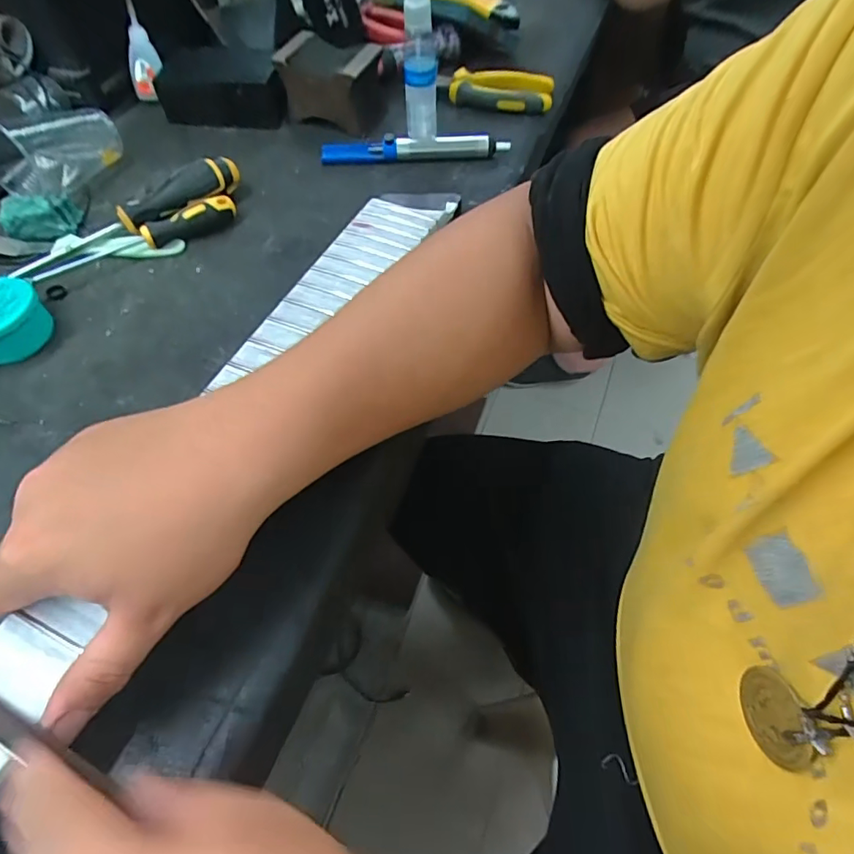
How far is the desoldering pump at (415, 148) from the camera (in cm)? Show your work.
Endpoints: (321, 152), (511, 144)
Physical size ≈ 18.2 cm
Apparent size = √((511 - 321)² + (152 - 144)²) = 190 px
Focal length ≈ 510 px
Depth = focal length × physical size / apparent size = 510 × 18.2 / 190 = 48.9 cm
